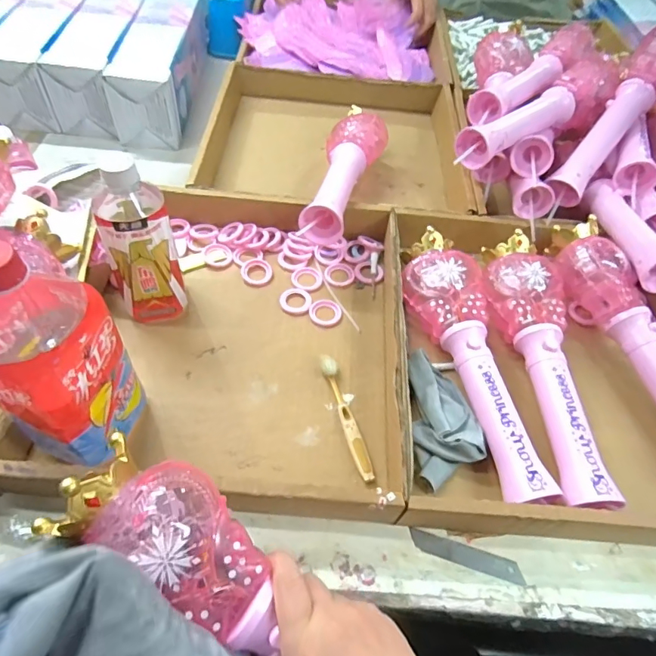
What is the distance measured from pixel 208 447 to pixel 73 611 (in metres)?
0.203

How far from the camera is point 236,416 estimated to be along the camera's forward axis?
46.4cm

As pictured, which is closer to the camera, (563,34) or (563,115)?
(563,115)

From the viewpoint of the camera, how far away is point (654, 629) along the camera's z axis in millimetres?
381

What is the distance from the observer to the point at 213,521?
0.939 feet

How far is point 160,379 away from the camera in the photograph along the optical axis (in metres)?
0.480

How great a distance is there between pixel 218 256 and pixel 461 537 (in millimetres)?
413

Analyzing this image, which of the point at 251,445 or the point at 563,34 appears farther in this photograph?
the point at 563,34

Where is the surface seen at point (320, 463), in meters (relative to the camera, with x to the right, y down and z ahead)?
(-0.008, 0.128, 0.440)

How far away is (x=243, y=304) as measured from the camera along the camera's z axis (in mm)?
548

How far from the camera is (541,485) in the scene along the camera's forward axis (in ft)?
1.286

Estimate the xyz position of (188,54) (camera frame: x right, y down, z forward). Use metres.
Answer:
(-0.229, -0.449, 0.762)

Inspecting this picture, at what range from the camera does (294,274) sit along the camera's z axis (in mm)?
578

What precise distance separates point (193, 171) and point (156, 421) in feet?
1.121

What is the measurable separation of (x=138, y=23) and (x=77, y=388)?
2.185ft

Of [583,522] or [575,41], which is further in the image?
[575,41]

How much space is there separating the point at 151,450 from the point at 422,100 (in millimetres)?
715

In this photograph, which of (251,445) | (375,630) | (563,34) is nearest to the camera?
(375,630)

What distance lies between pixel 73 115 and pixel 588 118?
74.9 cm

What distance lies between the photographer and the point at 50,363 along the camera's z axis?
308mm

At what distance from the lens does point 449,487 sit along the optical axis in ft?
1.415

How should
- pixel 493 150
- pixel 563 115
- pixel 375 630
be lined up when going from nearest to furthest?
pixel 375 630
pixel 493 150
pixel 563 115

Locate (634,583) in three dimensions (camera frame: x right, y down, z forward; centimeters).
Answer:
(26.4, 22.1, 40.2)
